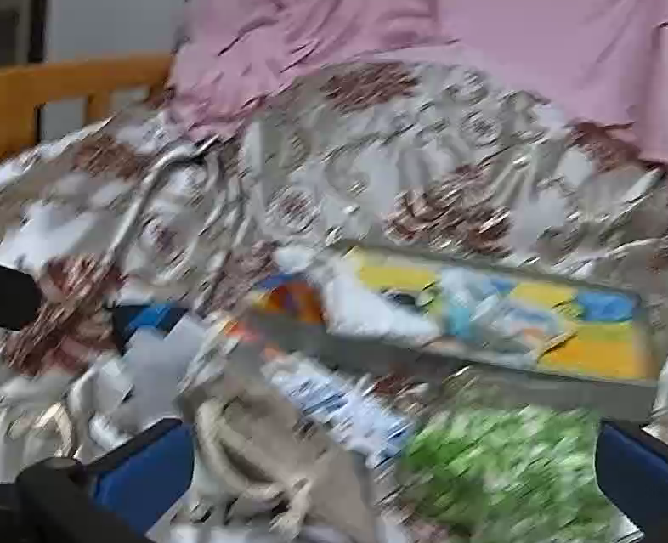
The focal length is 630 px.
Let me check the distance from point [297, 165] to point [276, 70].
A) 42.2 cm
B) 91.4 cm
A)
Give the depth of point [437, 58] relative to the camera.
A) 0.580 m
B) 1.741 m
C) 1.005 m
C)
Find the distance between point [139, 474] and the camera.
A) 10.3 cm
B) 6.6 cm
A)
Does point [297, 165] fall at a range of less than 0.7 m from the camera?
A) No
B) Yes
A)
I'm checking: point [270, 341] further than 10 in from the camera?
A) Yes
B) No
A)
